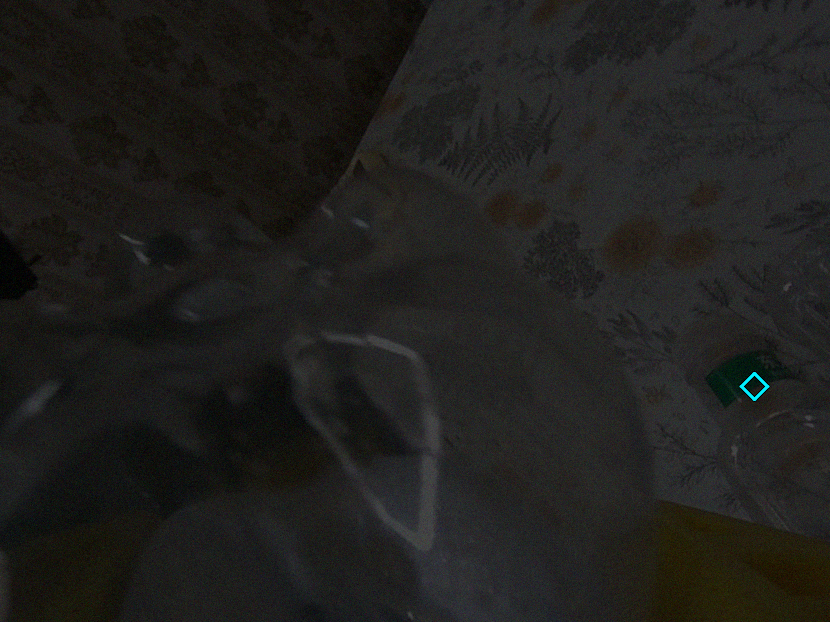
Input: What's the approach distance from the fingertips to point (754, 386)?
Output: 13.6 cm
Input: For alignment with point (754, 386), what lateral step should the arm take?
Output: 16.4 cm right
